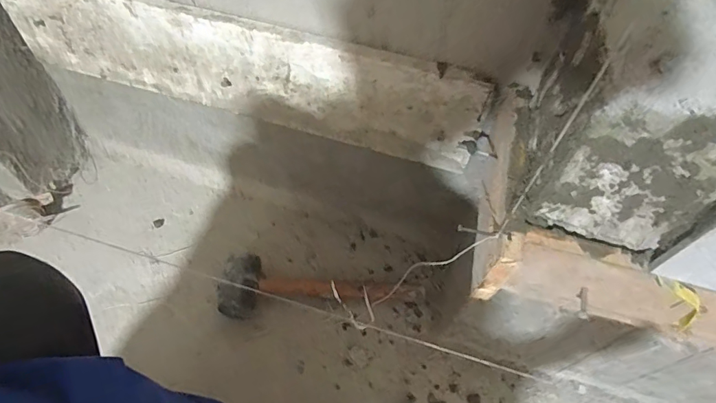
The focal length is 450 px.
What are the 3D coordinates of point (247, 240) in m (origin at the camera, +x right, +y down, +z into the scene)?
(-0.200, 0.070, 0.809)

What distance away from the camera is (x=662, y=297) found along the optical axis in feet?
1.297

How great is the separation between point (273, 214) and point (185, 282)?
0.194m

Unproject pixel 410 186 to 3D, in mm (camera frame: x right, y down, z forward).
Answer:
(86, -25, 733)

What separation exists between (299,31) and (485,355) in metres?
0.537

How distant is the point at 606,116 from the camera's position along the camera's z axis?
0.296 meters

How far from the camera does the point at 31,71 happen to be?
70.6cm

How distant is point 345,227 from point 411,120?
31.4cm

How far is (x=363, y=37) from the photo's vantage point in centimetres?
50.9

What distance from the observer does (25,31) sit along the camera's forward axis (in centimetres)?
65.9

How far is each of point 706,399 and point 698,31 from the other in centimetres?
59.6

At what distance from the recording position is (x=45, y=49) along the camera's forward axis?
675 mm

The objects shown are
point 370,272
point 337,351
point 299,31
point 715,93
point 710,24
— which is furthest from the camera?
point 370,272

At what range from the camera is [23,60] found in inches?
27.24

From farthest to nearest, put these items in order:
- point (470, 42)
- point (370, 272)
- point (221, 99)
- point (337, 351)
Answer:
point (370, 272)
point (337, 351)
point (221, 99)
point (470, 42)

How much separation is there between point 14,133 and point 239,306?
0.461 meters

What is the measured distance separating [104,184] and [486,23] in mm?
763

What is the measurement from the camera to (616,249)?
1.265ft

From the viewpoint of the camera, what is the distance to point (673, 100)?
27.1 centimetres

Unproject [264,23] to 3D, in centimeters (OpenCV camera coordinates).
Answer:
(-11.1, -21.3, 53.2)

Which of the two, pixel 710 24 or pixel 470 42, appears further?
pixel 470 42

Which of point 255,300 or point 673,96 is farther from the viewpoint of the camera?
point 255,300
